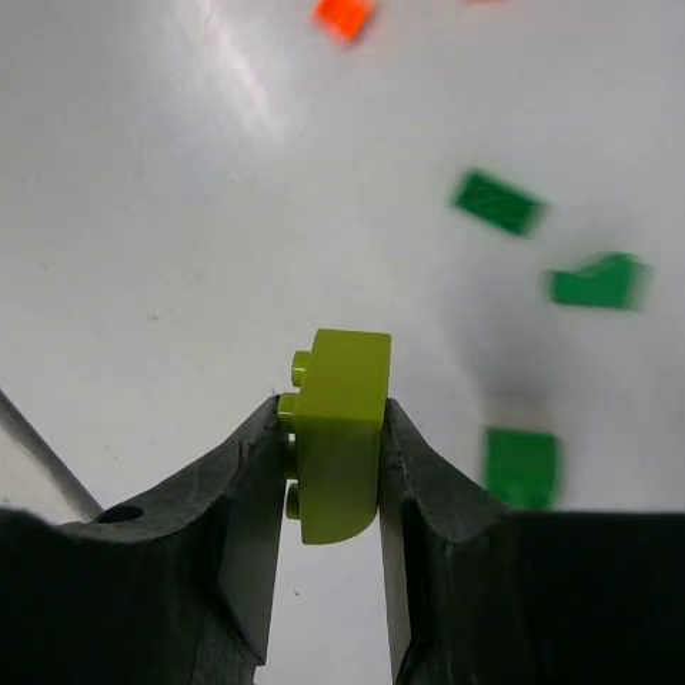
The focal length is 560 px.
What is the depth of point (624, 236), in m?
0.220
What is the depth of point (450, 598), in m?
0.049
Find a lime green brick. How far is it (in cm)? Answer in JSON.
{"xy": [341, 421], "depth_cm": 12.1}
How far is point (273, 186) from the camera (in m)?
0.234
